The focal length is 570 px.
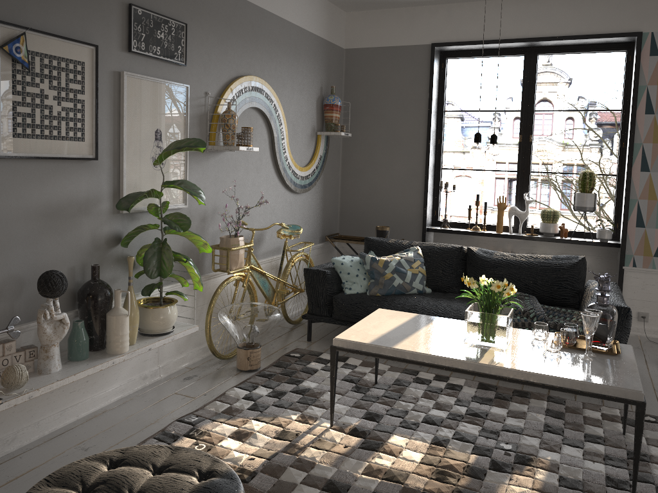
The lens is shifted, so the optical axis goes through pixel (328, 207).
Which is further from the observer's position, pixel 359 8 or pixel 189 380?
pixel 359 8

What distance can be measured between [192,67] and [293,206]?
179cm

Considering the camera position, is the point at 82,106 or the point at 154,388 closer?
the point at 82,106

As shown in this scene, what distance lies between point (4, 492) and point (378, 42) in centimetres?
489

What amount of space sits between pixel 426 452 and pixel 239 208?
2.01 metres

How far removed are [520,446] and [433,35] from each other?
3990 millimetres

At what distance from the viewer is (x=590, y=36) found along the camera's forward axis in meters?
5.00

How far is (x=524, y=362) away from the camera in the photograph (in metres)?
2.70

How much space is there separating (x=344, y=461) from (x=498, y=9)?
14.2ft

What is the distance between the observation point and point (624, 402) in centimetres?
241

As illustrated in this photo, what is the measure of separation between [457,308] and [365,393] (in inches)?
40.4

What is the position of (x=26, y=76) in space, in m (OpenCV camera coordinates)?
(-1.41, -0.61, 2.65)

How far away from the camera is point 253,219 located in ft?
15.1

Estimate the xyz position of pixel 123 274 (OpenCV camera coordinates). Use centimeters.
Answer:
(-120, 39, 333)

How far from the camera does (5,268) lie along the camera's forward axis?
8.67 ft

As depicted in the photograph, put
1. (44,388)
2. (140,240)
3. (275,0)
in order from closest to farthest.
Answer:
(44,388) < (140,240) < (275,0)

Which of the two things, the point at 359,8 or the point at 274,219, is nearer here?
the point at 274,219

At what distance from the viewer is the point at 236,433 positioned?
9.57 ft

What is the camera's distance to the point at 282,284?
184 inches

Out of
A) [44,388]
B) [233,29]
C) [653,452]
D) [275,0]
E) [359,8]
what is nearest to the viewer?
[44,388]

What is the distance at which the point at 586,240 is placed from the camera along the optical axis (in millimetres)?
5175

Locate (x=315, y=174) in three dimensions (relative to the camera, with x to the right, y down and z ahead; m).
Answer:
(-0.13, -0.32, 5.48)

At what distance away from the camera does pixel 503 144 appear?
35082 mm
